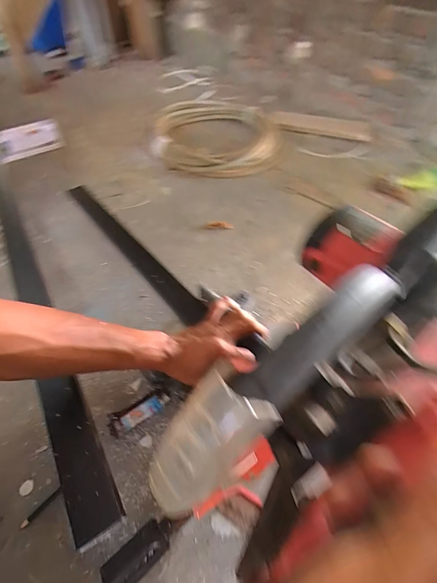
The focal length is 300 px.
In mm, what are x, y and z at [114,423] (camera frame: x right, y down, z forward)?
(-165, 209, 477)

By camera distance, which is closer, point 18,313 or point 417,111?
point 18,313

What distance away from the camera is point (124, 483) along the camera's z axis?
438mm

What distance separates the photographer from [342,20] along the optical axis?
2.954 feet

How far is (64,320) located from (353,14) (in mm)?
1137

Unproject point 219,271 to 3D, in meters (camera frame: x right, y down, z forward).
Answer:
(0.003, -0.046, 0.681)

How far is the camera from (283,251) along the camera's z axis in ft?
2.280

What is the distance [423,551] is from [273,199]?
0.802m

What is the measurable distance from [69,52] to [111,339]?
1574mm

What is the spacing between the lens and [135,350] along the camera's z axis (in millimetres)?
377

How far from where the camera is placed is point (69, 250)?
0.737 meters

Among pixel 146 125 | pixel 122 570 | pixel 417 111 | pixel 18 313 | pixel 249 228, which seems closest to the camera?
pixel 18 313

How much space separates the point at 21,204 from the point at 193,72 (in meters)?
0.929

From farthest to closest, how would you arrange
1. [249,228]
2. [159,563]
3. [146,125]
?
1. [146,125]
2. [249,228]
3. [159,563]

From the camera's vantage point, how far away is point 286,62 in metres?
1.126

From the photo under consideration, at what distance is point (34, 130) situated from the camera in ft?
3.037

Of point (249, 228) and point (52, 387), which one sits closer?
point (52, 387)

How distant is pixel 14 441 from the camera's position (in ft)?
1.557

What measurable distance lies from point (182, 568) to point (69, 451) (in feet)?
0.732

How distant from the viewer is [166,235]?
744mm

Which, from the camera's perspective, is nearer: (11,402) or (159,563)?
(159,563)

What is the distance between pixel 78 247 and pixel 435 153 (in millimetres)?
1069

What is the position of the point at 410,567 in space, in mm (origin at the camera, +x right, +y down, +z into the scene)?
(67, 96, 105)
